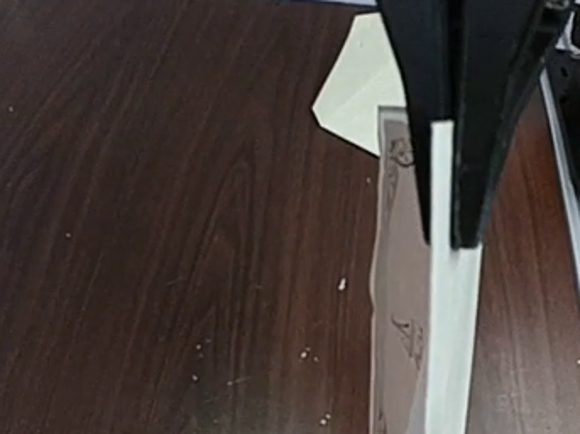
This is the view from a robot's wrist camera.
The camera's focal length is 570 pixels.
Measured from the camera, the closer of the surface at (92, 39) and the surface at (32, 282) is the surface at (32, 282).
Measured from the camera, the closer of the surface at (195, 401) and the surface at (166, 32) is the surface at (195, 401).
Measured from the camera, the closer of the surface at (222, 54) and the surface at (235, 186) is the surface at (235, 186).
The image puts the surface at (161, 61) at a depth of 22.2 inches.
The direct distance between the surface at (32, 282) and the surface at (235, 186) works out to 7.2 inches.
